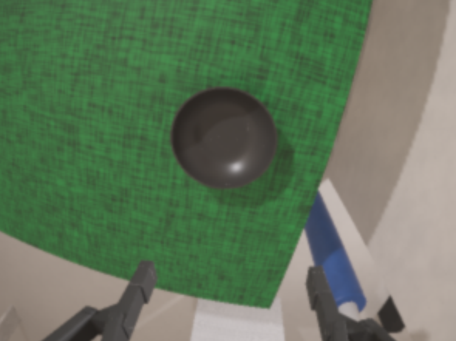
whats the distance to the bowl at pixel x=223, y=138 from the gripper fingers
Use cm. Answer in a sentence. The distance from the fingertips to the bowl at pixel x=223, y=138 is 26.9 cm.
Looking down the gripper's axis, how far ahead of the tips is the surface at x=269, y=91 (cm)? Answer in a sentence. Along where the gripper points, the separation between its tips and the surface at x=269, y=91 is 27.1 cm.
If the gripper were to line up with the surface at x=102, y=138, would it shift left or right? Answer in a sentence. Compared with the jaws, the surface at x=102, y=138 is off to the left.
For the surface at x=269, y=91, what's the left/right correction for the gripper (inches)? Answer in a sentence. Seen from the wrist camera, the surface at x=269, y=91 is offset from the fingertips by 1.5 in right.
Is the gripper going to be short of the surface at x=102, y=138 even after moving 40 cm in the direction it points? No
